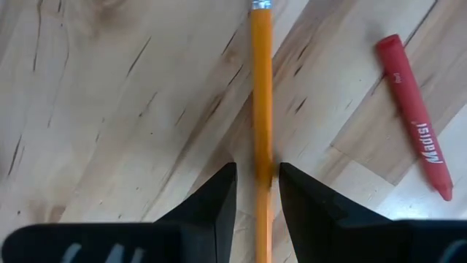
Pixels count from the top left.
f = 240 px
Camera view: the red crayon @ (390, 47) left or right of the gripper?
Right
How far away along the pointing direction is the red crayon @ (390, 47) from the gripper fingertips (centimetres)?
Approximately 0.6 centimetres
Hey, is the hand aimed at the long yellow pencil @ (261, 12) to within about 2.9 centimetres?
No
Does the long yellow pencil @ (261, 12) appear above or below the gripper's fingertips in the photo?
Above
